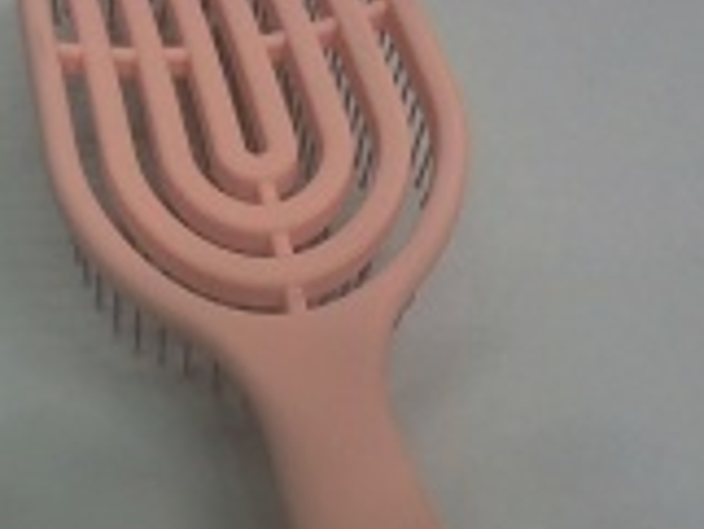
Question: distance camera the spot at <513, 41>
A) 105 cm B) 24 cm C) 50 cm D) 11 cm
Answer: B

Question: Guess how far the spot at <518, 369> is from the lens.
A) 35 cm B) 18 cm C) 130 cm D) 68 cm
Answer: B

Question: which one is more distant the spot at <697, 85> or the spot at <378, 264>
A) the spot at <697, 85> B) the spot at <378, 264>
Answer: A

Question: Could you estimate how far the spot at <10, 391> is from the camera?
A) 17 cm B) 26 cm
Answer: A

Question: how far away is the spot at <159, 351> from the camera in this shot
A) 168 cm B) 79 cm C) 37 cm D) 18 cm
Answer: D

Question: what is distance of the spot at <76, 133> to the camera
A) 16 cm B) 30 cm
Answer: A

